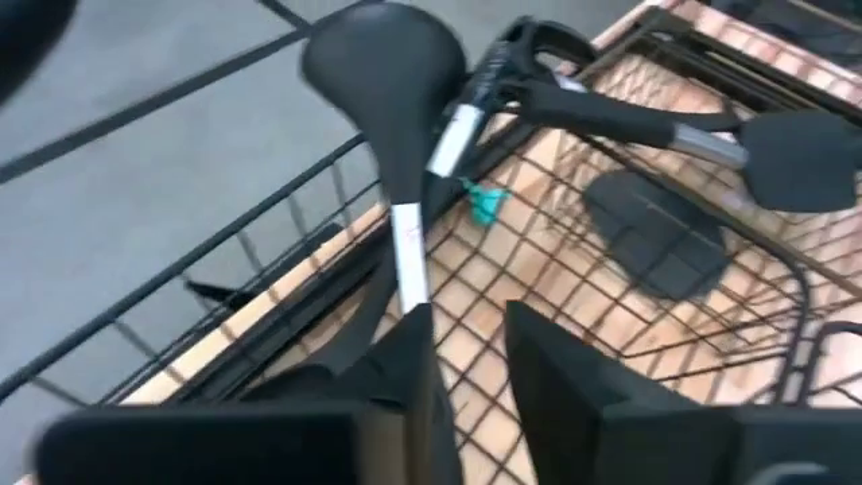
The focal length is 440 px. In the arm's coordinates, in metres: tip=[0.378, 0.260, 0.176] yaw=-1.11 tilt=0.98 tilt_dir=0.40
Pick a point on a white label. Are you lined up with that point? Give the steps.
White label: at (462, 127)
Spot straight below the gripper: (427, 463)
Gap right in the picture ≈ 0.009 m
Gap up in the picture ≈ 0.132 m
Picture right, in the arm's axes = (cos(yaw), sin(yaw)) = (cos(-1.11), sin(-1.11)) = (0.445, -0.896)
Picture up, in the arm's axes = (-sin(yaw), cos(yaw)) = (0.896, 0.445)
Move = gap right * picture right + gap up * picture up = 0.009 * (0.445, -0.896) + 0.132 * (0.896, 0.445) = (0.122, 0.051) m
New position = tip + move = (0.378, 0.260) + (0.122, 0.051) = (0.500, 0.311) m
Length of the move = sqrt(0.122^2 + 0.051^2) = 0.132 m
Lined up (within 0.02 m)? 0.132 >= 0.02, so no
